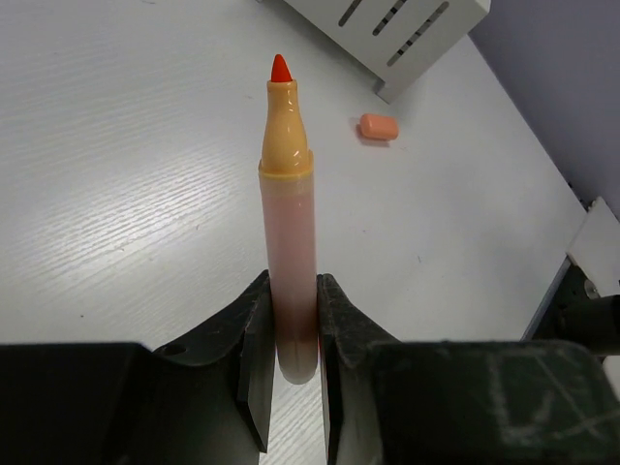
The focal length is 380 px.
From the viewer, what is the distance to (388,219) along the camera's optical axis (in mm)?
361

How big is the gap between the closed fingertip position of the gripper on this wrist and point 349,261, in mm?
175

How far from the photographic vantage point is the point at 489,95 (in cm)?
55.1

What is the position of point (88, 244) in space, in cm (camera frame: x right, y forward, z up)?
(-13.5, 22.6, -0.4)

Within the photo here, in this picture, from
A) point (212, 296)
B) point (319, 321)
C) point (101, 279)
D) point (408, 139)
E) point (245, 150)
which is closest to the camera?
point (319, 321)

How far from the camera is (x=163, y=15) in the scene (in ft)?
1.009

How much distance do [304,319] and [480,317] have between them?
314mm

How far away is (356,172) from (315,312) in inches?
10.83

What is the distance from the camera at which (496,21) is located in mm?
596

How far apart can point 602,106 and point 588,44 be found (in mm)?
91

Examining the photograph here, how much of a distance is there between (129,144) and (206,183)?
0.188ft

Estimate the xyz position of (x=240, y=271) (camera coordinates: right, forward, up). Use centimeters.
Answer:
(-5.1, 27.0, -2.4)

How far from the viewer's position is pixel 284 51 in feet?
1.194

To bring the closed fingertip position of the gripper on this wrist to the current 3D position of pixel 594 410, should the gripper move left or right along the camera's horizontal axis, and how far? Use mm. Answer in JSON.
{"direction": "right", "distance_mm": 31}

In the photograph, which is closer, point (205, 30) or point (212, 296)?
point (212, 296)

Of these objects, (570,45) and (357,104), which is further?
(570,45)

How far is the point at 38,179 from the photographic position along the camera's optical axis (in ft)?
0.735

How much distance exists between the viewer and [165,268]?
0.801 ft

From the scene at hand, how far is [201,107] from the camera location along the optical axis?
0.975 feet

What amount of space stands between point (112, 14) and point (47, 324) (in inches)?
9.12

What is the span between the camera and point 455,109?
489 millimetres

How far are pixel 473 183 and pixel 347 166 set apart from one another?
18.6 cm

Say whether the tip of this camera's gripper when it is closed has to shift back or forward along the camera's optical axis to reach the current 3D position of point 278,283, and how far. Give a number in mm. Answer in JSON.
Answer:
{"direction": "back", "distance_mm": 31}

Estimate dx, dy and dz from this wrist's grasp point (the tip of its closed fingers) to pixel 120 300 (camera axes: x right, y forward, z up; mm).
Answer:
(-109, 76, -21)

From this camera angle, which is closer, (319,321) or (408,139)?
(319,321)

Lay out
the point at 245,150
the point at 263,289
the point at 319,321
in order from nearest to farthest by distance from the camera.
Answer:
the point at 319,321
the point at 263,289
the point at 245,150

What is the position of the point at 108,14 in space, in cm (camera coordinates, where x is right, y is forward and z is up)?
(-15.5, 28.3, 16.9)
